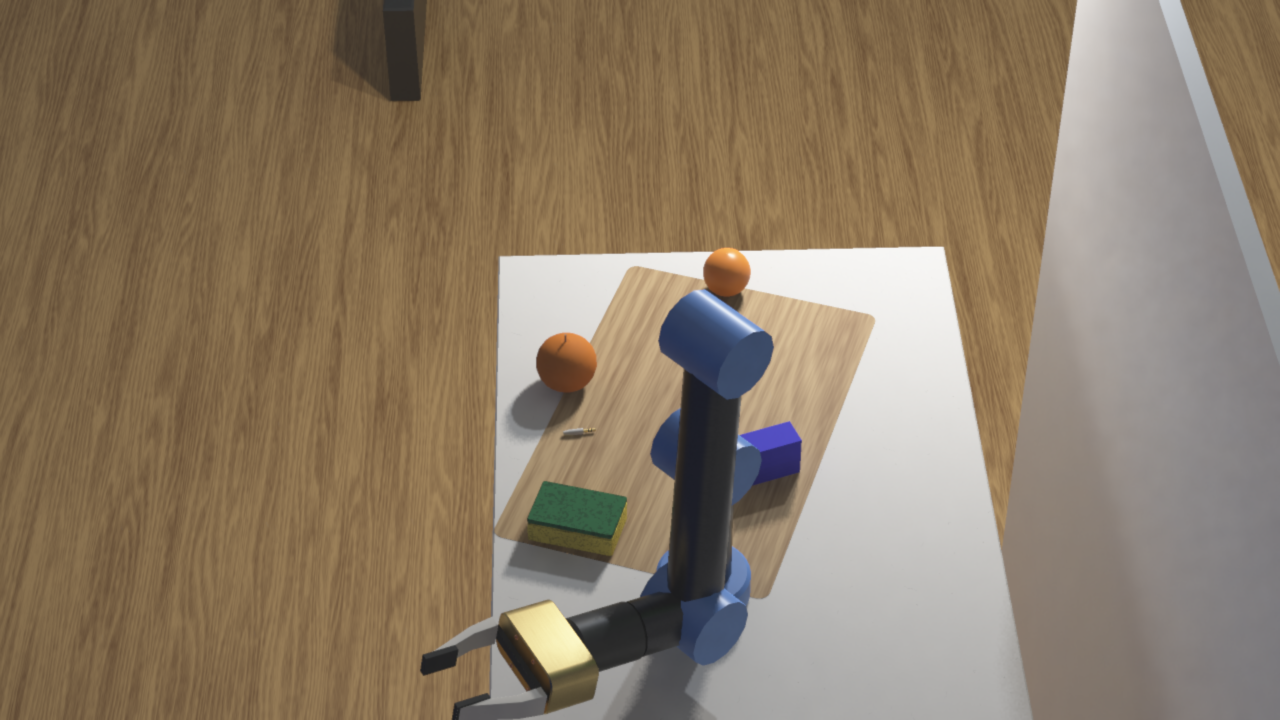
Check whether the distance from the camera to the block located at 776,451 is below 100 cm. Return JSON. Answer: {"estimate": false}
Check whether the distance from the camera to the sponge located at 577,518 is below 100 cm. Return JSON. Answer: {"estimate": false}
Check whether the distance from the camera to the ball located at 726,272 is below 700 cm. Return JSON. Answer: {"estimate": true}
